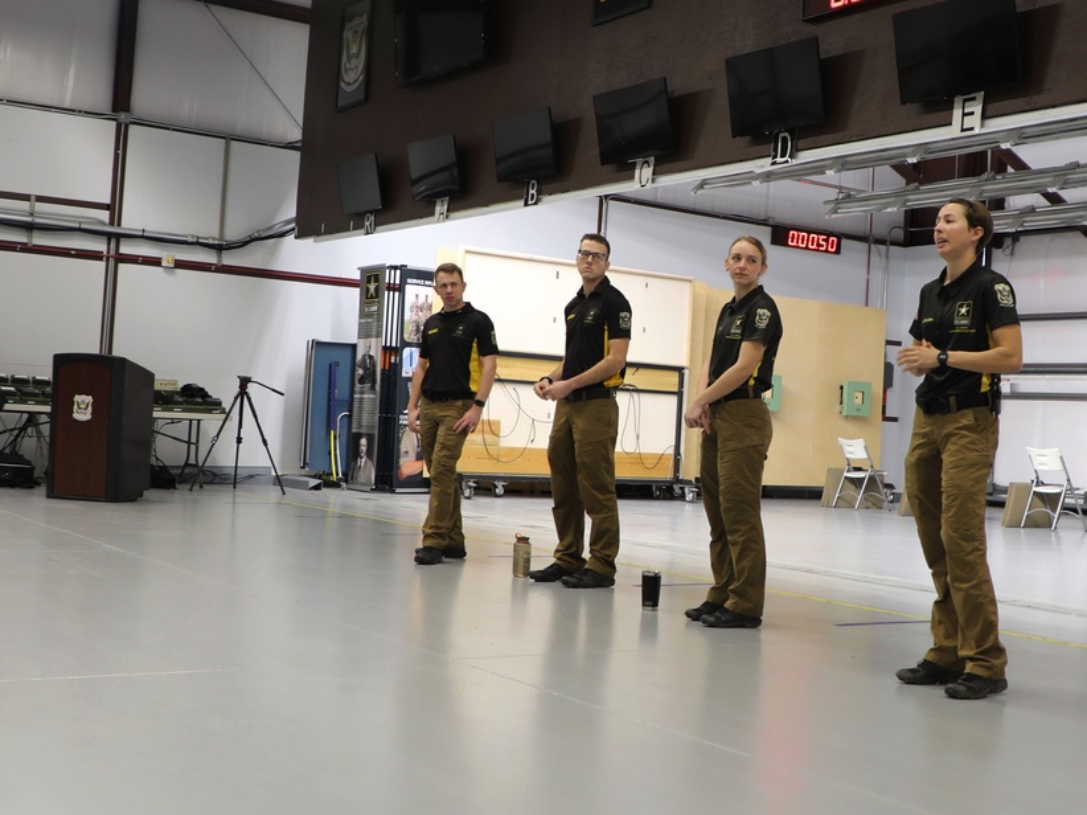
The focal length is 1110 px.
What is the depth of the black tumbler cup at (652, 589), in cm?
513.3
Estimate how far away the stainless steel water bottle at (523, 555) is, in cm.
597.7
